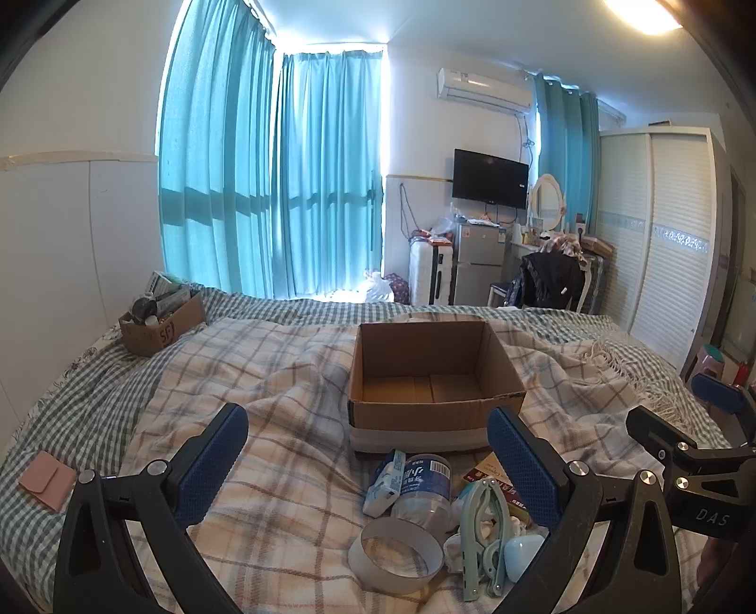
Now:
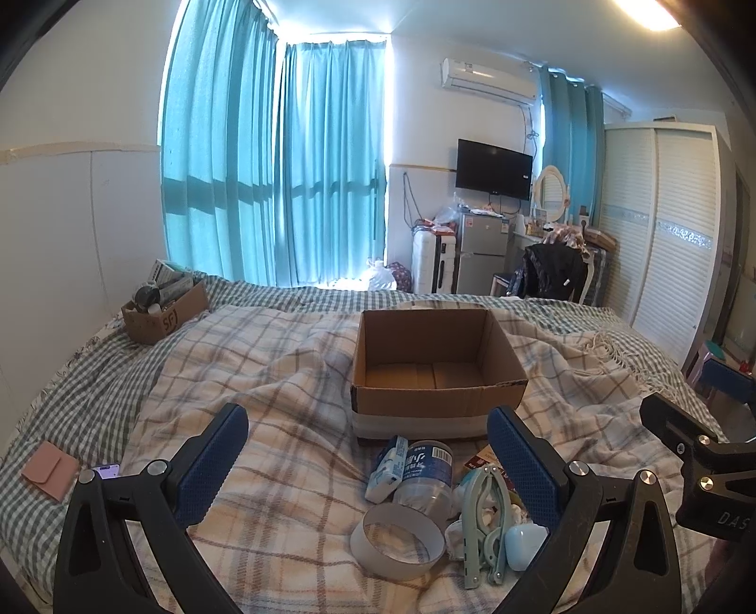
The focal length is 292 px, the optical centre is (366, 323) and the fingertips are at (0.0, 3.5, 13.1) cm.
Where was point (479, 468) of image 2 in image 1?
[478, 481]
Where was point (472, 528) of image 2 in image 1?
[471, 541]
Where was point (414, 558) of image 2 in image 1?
[412, 571]
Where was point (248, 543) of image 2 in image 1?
[246, 558]
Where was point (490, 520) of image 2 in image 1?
[489, 533]
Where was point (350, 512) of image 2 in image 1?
[348, 526]
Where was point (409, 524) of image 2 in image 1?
[407, 538]
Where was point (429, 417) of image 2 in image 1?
[427, 430]
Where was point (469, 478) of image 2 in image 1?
[467, 491]
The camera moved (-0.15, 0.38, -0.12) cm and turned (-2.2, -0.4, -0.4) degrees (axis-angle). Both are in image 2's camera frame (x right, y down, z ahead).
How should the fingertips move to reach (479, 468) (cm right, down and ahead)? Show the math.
In image 1: (478, 481)
Lens distortion: too large to triangulate
Estimated depth: about 25.0 cm
Right of the camera: about 11.3 cm
Down from the camera: about 14.5 cm
From the fingertips = (right, down, depth) - fingertips = (11.3, 14.5, 25.0) - (0.0, 3.5, 13.1) = (11.3, 11.0, 11.9) cm
Between the fingers? no
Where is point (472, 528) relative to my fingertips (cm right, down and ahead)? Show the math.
In image 1: (471, 541)
Lens distortion: too large to triangulate
Estimated depth: about 19.8 cm
Right of the camera: about 9.3 cm
Down from the camera: about 18.1 cm
From the fingertips = (right, down, depth) - fingertips = (9.3, 18.1, 19.8) - (0.0, 3.5, 13.1) = (9.3, 14.6, 6.7) cm
Between the fingers? no
